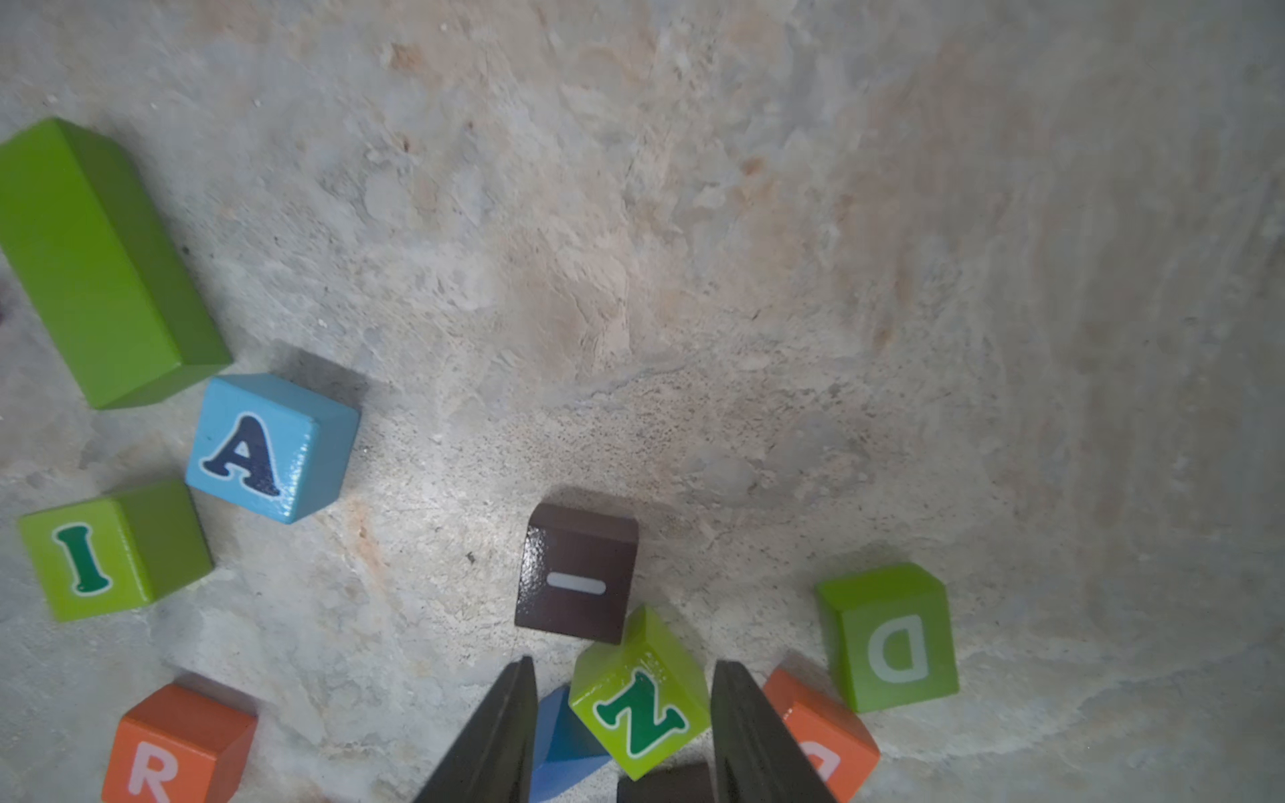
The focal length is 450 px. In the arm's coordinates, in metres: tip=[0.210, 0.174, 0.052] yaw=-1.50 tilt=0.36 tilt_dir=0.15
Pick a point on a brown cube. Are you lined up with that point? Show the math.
Brown cube: at (582, 547)
Spot straight below the gripper: (630, 614)
Gap right in the picture ≈ -0.013 m
Gap up in the picture ≈ 0.017 m
Picture right, in the arm's axes = (cos(yaw), sin(yaw)) = (cos(-1.50), sin(-1.50)) = (0.071, -0.997)
Picture up, in the arm's axes = (-sin(yaw), cos(yaw)) = (0.997, 0.071)
Move = gap right * picture right + gap up * picture up = -0.013 * (0.071, -0.997) + 0.017 * (0.997, 0.071) = (0.016, 0.014) m
Goal = tip + move = (0.210, 0.174) + (0.016, 0.014) = (0.226, 0.188) m
Distance to move = sqrt(0.016^2 + 0.014^2) = 0.021 m
Lined up (within 0.02 m)? 0.021 >= 0.02, so no
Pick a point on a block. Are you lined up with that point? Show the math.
Block: at (96, 263)
Spot straight below the gripper: (630, 614)
Gap right in the picture ≈ -0.136 m
Gap up in the picture ≈ 0.086 m
Picture right, in the arm's axes = (cos(yaw), sin(yaw)) = (cos(-1.50), sin(-1.50)) = (0.071, -0.997)
Picture up, in the arm's axes = (-sin(yaw), cos(yaw)) = (0.997, 0.071)
Move = gap right * picture right + gap up * picture up = -0.136 * (0.071, -0.997) + 0.086 * (0.997, 0.071) = (0.076, 0.142) m
Goal = tip + move = (0.210, 0.174) + (0.076, 0.142) = (0.286, 0.316) m
Distance to move = sqrt(0.076^2 + 0.142^2) = 0.161 m
Lined up (within 0.02 m)? 0.161 >= 0.02, so no
